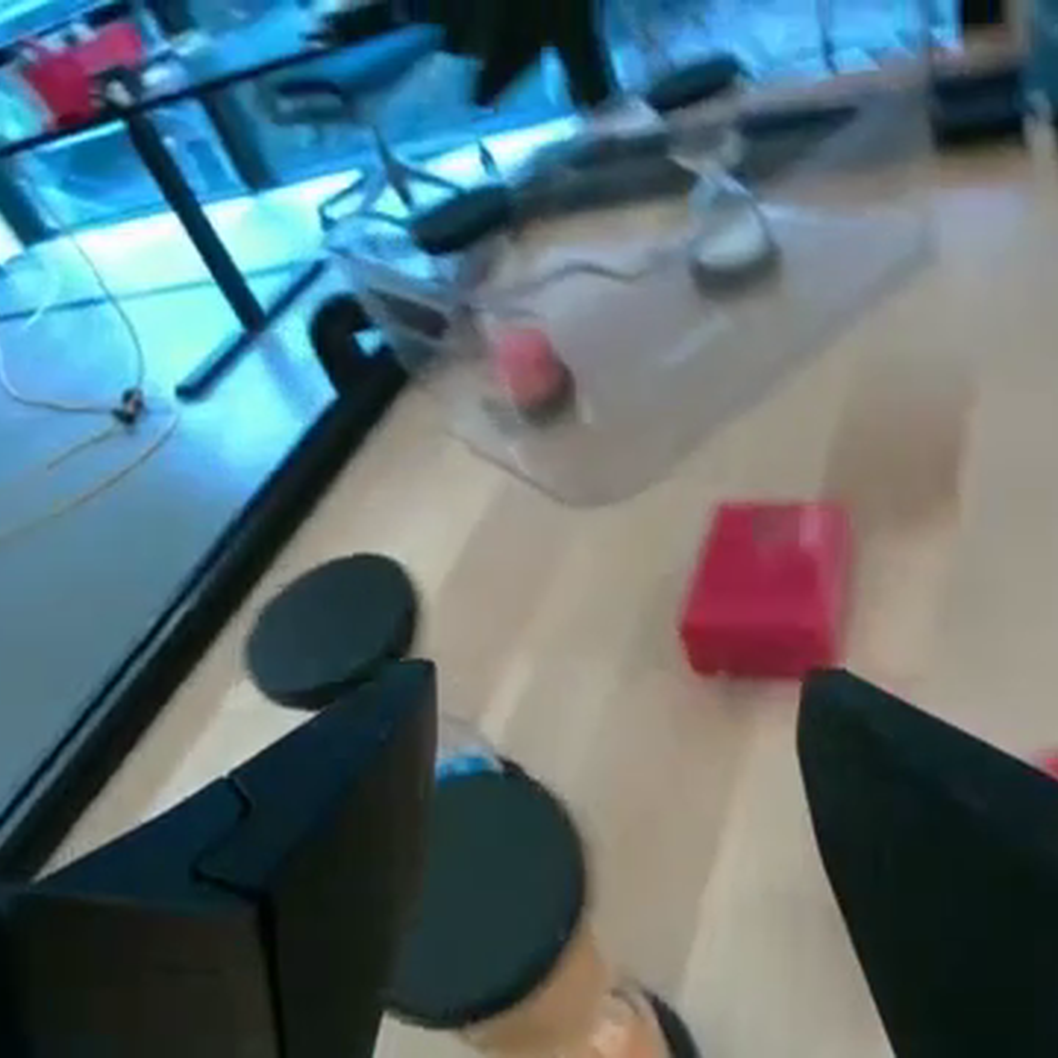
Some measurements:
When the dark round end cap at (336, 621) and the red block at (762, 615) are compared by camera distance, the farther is the red block.
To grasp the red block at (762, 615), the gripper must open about 4.7 cm.
